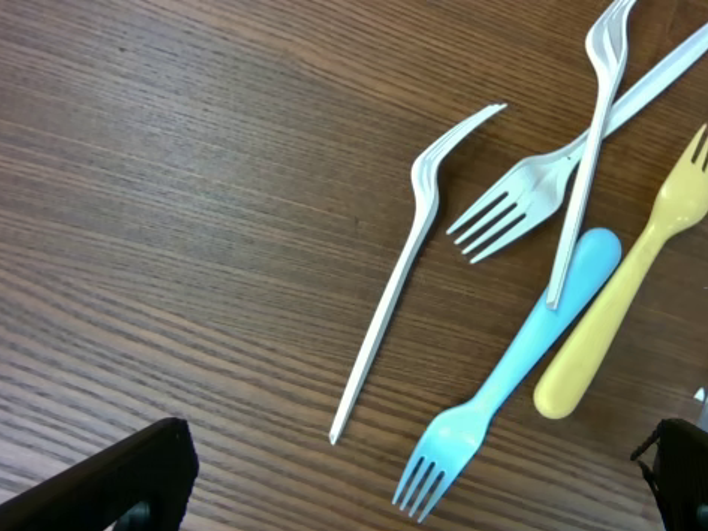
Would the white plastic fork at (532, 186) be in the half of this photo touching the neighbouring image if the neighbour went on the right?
yes
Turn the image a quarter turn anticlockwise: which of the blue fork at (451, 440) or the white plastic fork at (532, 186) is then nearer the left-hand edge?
the white plastic fork
